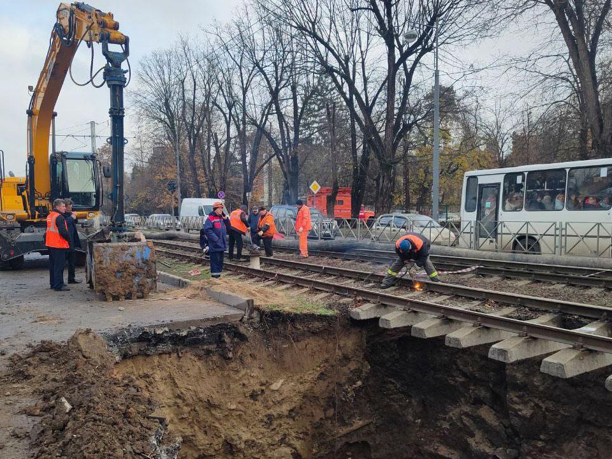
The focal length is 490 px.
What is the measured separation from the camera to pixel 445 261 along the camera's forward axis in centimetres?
1187

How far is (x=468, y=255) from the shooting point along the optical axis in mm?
13693

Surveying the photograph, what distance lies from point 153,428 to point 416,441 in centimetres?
433

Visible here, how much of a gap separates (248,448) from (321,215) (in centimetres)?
1621

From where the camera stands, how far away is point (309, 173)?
46021mm

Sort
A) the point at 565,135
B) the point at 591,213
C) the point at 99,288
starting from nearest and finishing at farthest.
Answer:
1. the point at 99,288
2. the point at 591,213
3. the point at 565,135

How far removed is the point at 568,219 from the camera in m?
13.2

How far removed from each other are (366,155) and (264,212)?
11.0m

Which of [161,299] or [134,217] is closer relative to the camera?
[161,299]

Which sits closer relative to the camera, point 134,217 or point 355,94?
point 355,94

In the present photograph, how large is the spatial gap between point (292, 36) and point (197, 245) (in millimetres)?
10171

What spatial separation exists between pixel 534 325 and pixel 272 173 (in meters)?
48.3

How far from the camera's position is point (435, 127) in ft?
59.5

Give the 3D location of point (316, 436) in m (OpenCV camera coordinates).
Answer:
(0.14, 2.93, 6.93)

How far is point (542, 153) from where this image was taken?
23192mm

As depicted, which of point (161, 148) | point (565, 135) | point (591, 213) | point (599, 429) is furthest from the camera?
point (161, 148)

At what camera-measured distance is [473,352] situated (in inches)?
246

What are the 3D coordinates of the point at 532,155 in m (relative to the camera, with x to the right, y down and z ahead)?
(12.92, -4.22, 28.82)

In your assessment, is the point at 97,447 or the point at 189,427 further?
the point at 189,427

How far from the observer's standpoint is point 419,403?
22.6ft

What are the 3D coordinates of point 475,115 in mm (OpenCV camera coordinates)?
(7651, -5185, 22623)

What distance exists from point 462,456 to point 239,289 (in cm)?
378

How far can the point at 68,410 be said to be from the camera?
3415 mm
